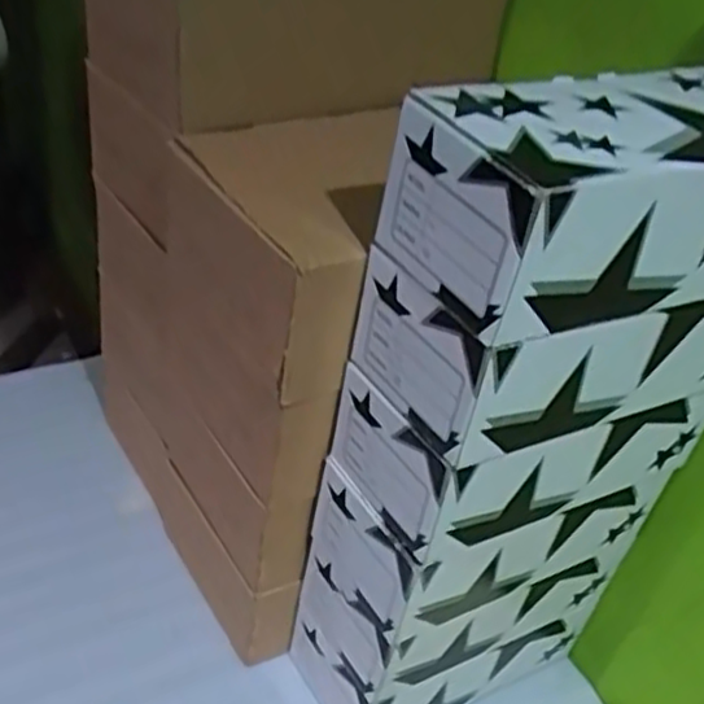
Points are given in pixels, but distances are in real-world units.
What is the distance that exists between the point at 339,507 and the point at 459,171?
0.959 ft

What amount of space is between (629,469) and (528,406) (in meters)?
0.181

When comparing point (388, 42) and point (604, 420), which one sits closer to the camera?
point (604, 420)

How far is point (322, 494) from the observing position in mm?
675

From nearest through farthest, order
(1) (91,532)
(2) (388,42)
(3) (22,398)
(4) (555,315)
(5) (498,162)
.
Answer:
(5) (498,162) < (4) (555,315) < (2) (388,42) < (1) (91,532) < (3) (22,398)

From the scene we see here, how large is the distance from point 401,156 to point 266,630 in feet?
1.549

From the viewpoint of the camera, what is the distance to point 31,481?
37.97 inches

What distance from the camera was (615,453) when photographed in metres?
0.628

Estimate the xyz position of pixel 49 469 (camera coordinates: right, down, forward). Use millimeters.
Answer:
(-362, 141, 979)

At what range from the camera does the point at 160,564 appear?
871mm

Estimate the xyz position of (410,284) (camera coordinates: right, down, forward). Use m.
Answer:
(0.034, -0.039, 0.517)

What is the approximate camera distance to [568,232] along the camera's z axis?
439 millimetres

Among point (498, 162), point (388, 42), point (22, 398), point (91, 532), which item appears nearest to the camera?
point (498, 162)

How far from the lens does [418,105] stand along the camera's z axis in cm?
47.4

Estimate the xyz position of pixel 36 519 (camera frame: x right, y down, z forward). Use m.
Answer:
(-0.355, 0.188, 0.916)

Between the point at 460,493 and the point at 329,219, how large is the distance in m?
0.241

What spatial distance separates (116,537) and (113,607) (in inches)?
3.30

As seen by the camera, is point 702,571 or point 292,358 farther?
point 702,571

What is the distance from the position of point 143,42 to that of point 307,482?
404 mm

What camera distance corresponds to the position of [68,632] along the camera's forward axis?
2.644 ft

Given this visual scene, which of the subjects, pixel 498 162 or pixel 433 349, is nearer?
pixel 498 162

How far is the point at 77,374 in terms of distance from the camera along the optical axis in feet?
3.665

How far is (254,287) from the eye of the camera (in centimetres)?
61.3
